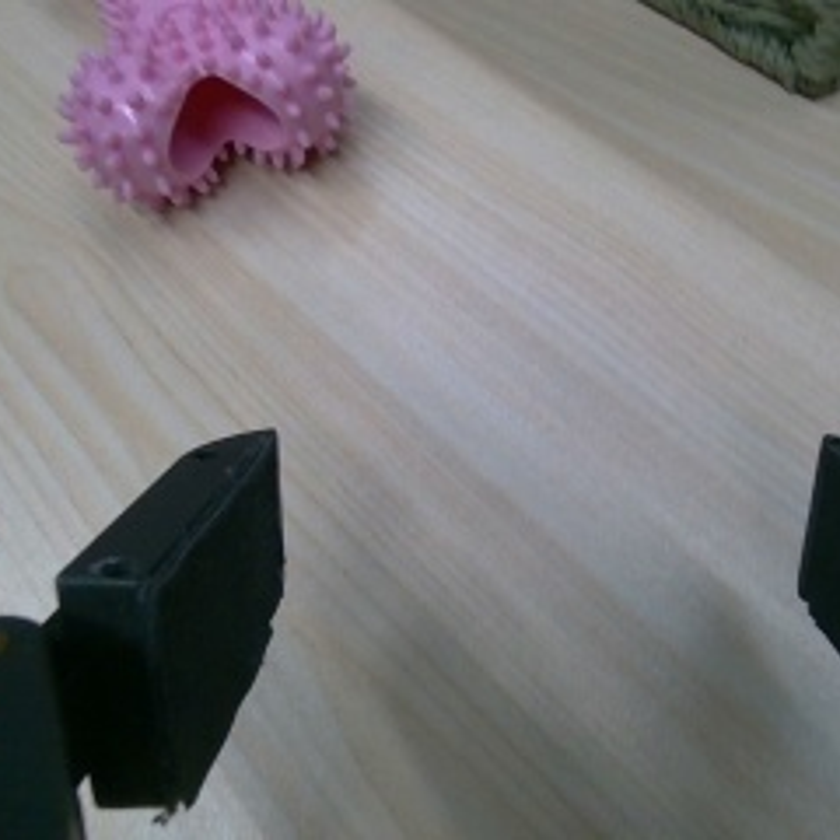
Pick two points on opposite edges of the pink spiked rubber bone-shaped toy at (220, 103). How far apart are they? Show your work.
Real size ~ 5.6 cm
Edge pixels: (61, 103), (348, 103)
Size in the image = 348 - 61 = 287 px
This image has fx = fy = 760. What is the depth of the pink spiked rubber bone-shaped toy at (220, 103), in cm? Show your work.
Depth = focal length * real size / size in the image = 760 * 5.6 / 287 = 14.8 cm
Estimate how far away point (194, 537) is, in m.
0.07
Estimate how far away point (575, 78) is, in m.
0.17
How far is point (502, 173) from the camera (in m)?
0.16
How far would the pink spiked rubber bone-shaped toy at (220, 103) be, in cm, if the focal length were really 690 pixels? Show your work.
Depth = focal length * real size / size in the image = 690 * 5.6 / 287 = 13.5 cm
